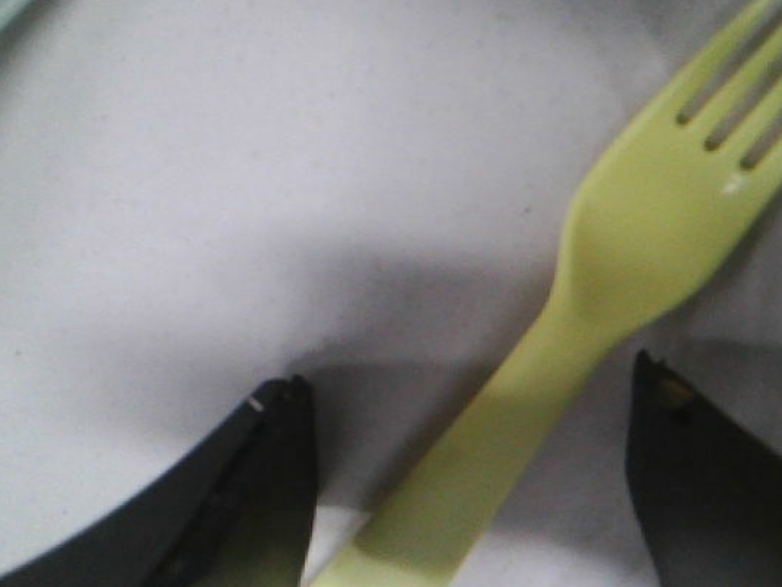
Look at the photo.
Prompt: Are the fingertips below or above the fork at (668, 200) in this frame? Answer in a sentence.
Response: The fingertips appear below the fork at (668, 200) in the frame.

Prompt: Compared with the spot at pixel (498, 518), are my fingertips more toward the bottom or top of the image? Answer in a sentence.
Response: The fingertips are closer to the top edge than the spot at pixel (498, 518).

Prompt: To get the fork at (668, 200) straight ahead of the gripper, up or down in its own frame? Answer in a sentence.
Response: To aim directly at the fork at (668, 200), the end effector must shift, in its own frame, up.

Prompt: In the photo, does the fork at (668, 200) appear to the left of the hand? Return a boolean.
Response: false

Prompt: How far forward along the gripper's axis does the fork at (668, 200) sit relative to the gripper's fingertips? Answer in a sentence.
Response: Projected onto the approach axis, the distance from the fingertips to the fork at (668, 200) comes to 11 millimeters.

